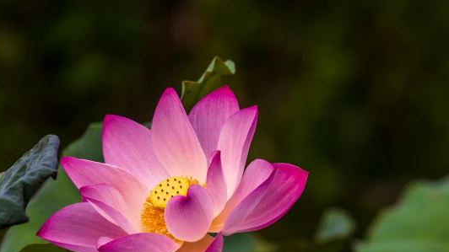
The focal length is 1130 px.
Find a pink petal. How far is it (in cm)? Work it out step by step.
Location: (176, 139)
Edge pixels: (162, 93), (200, 181)
Span in the image = sqrt((200 - 162)^2 + (181 - 93)^2) = 96 px
Physical span ≈ 7.1 cm
Distance = focal length * physical span / span in the image = 1130 * 7.1 / 96 = 83.6 cm
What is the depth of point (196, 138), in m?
0.830
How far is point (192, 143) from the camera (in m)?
0.832
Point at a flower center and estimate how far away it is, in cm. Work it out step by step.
Location: (161, 202)
Edge pixels: (145, 231), (180, 177)
Span in the image = sqrt((180 - 145)^2 + (231 - 177)^2) = 64 px
Physical span ≈ 4.8 cm
Distance = focal length * physical span / span in the image = 1130 * 4.8 / 64 = 84.8 cm
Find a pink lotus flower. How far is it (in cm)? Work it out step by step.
Location: (171, 193)
Edge pixels: (55, 243), (293, 165)
Span in the image = sqrt((293 - 55)^2 + (243 - 165)^2) = 250 px
Physical span ≈ 17.9 cm
Distance = focal length * physical span / span in the image = 1130 * 17.9 / 250 = 80.9 cm
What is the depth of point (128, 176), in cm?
83.6
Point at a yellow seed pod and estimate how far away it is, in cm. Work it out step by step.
Location: (169, 190)
Edge pixels: (151, 201), (187, 179)
Span in the image = sqrt((187 - 151)^2 + (201 - 179)^2) = 42 px
Physical span ≈ 3.1 cm
Distance = focal length * physical span / span in the image = 1130 * 3.1 / 42 = 83.4 cm
